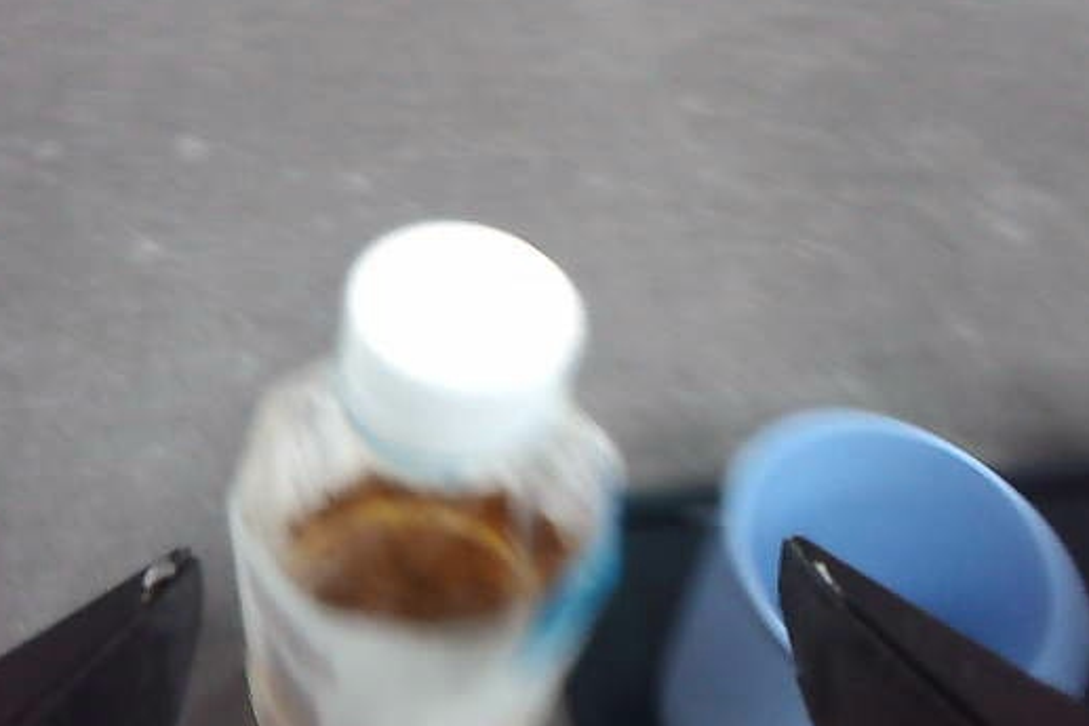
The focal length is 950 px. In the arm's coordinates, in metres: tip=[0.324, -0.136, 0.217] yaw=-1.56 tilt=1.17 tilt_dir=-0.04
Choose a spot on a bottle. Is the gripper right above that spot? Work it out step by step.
Bottle: pixel (439, 533)
Where the gripper would land: (485, 649)
Offset right in the picture ~ -0.008 m
Offset up in the picture ~ 0.009 m
Picture right, in the arm's axes = (cos(yaw), sin(yaw)) = (cos(-1.56), sin(-1.56)) = (0.011, -1.000)
Picture up, in the arm's axes = (-sin(yaw), cos(yaw)) = (1.000, 0.011)
Move = offset right * picture right + offset up * picture up = -0.008 * (0.011, -1.000) + 0.009 * (1.000, 0.011) = (0.009, 0.008) m
New position = tip + move = (0.324, -0.136) + (0.009, 0.008) = (0.333, -0.128) m
Length of the move = sqrt(0.009**2 + 0.008**2) = 0.012 m
Lined up (within 0.02 m)? 0.012 < 0.02, so yes
